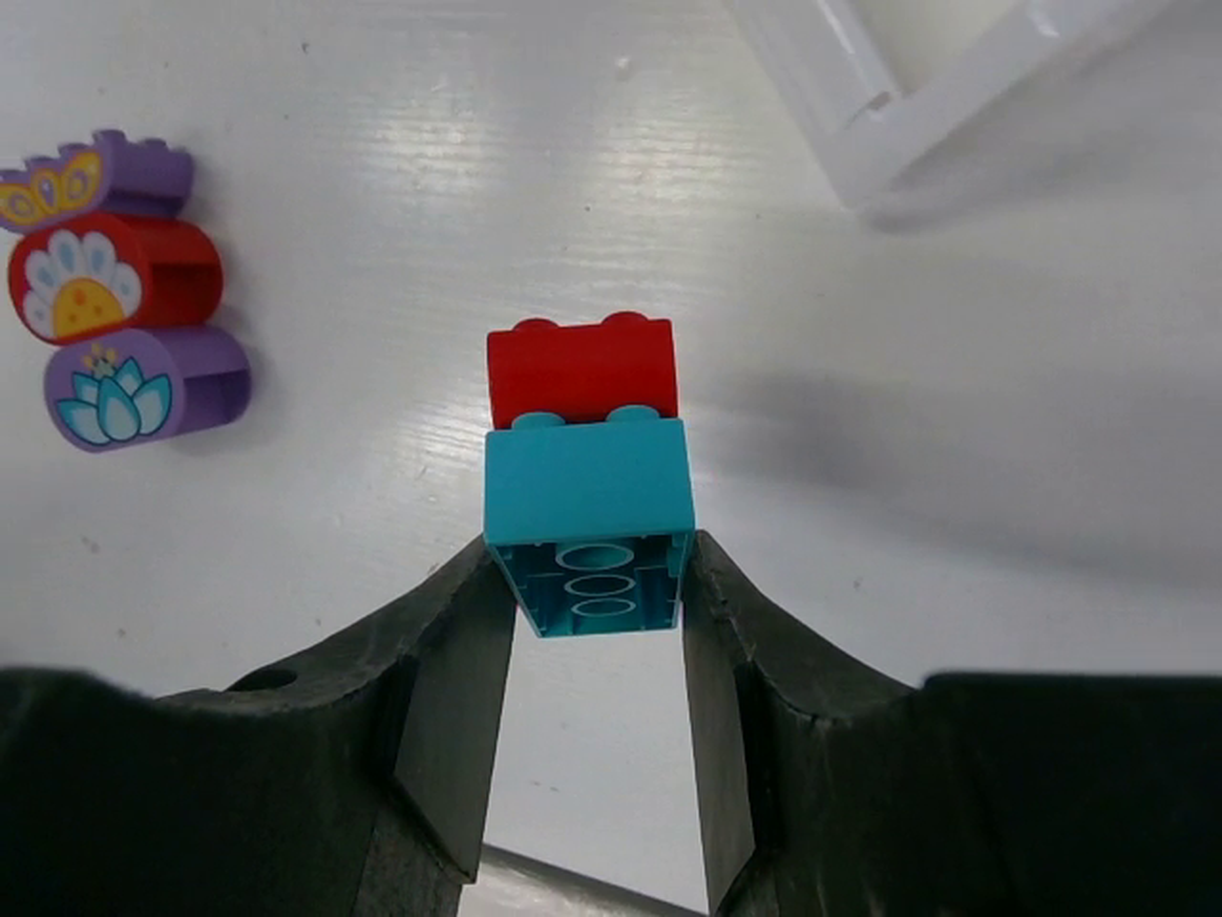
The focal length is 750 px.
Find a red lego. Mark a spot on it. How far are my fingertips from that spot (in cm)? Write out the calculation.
Where the fingertips would meet: pixel (598, 548), depth ≈ 14.9 cm
Red lego: pixel (575, 371), depth ≈ 12.6 cm
Ahead = object depth − fingertip depth = 12.6 − 14.9 = -2.3 cm
Right of the fingertips ≈ -0.3 cm
Down from the fingertips ≈ -3.3 cm
Straight-line distance = √(ahead² + right² + down²) = √((-2.3)² + (-0.3)² + (-3.3)²) = 4.0 cm
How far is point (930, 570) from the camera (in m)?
0.223
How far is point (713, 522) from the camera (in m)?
0.238
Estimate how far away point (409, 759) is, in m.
0.077
